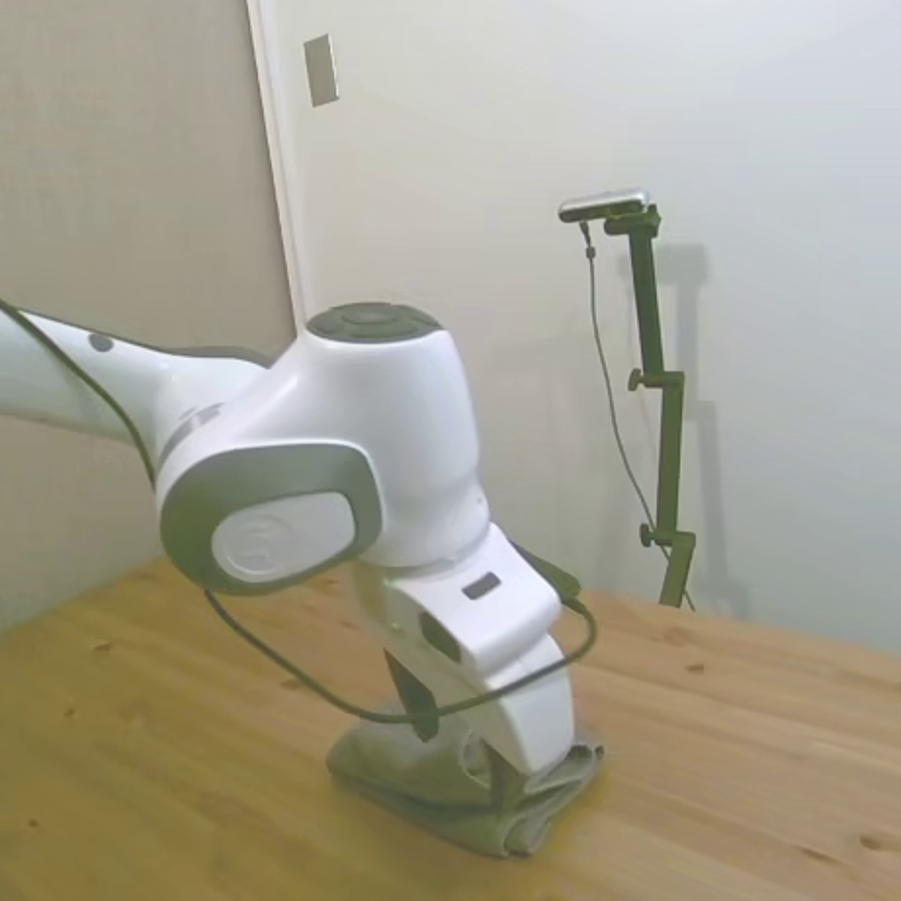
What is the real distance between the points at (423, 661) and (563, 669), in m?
0.107
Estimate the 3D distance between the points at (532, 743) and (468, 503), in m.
0.132
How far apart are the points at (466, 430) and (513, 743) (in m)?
0.181
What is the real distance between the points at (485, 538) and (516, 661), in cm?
6.8
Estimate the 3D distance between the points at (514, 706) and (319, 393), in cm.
19.2
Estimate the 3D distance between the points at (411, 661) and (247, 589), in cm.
17.2
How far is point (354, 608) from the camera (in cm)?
56.4
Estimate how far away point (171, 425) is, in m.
0.444
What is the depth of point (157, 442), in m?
0.473
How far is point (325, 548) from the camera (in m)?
0.381
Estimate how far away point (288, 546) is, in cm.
37.7
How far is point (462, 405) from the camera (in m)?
0.394
